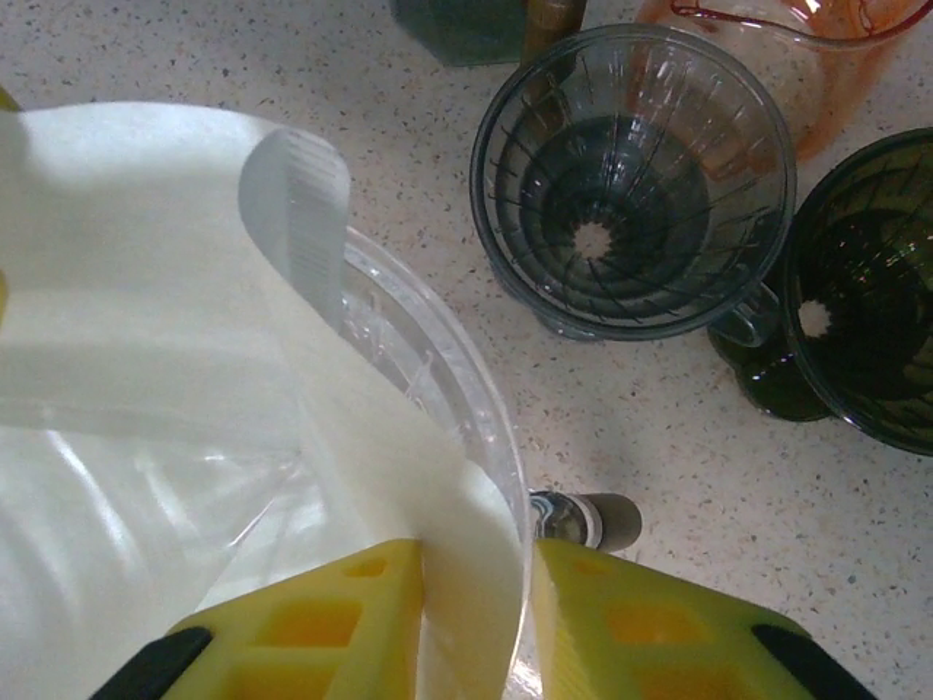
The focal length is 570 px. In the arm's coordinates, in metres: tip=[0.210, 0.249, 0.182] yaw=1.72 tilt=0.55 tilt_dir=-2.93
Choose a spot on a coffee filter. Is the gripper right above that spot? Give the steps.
Coffee filter: at (161, 292)
Where the gripper would land: (477, 567)
Offset right in the picture ≈ -0.053 m
Offset up in the picture ≈ 0.046 m
Picture right, in the arm's axes = (cos(yaw), sin(yaw)) = (cos(1.72), sin(1.72)) = (-0.149, 0.989)
Picture up, in the arm's axes = (-sin(yaw), cos(yaw)) = (-0.989, -0.149)
Move = offset right · picture right + offset up · picture up = -0.053 · (-0.149, 0.989) + 0.046 · (-0.989, -0.149) = (-0.038, -0.059) m
Goal = tip + move = (0.210, 0.249) + (-0.038, -0.059) = (0.172, 0.190) m
Distance to move = √((-0.038)² + (-0.059)²) = 0.070 m
Lined up (within 0.02 m)? 0.070 ≥ 0.02, so no
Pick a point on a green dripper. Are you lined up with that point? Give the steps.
Green dripper: at (860, 292)
Where the gripper would land: (477, 567)
Offset right in the picture ≈ 0.161 m
Offset up in the picture ≈ 0.073 m
Picture right, in the arm's axes = (cos(yaw), sin(yaw)) = (cos(1.72), sin(1.72)) = (-0.149, 0.989)
Picture up, in the arm's axes = (-sin(yaw), cos(yaw)) = (-0.989, -0.149)
Move = offset right · picture right + offset up · picture up = 0.161 · (-0.149, 0.989) + 0.073 · (-0.989, -0.149) = (-0.096, 0.148) m
Goal = tip + move = (0.210, 0.249) + (-0.096, 0.148) = (0.114, 0.397) m
Distance to move = √((-0.096)² + 0.148²) = 0.176 m
Lined up (within 0.02 m)? 0.176 ≥ 0.02, so no
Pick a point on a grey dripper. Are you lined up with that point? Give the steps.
Grey dripper: at (634, 175)
Where the gripper would land: (477, 567)
Offset right in the picture ≈ 0.062 m
Offset up in the picture ≈ 0.120 m
Picture right, in the arm's axes = (cos(yaw), sin(yaw)) = (cos(1.72), sin(1.72)) = (-0.149, 0.989)
Picture up, in the arm's axes = (-sin(yaw), cos(yaw)) = (-0.989, -0.149)
Move = offset right · picture right + offset up · picture up = 0.062 · (-0.149, 0.989) + 0.120 · (-0.989, -0.149) = (-0.128, 0.043) m
Goal = tip + move = (0.210, 0.249) + (-0.128, 0.043) = (0.082, 0.292) m
Distance to move = √((-0.128)² + 0.043²) = 0.135 m
Lined up (within 0.02 m)? 0.135 ≥ 0.02, so no
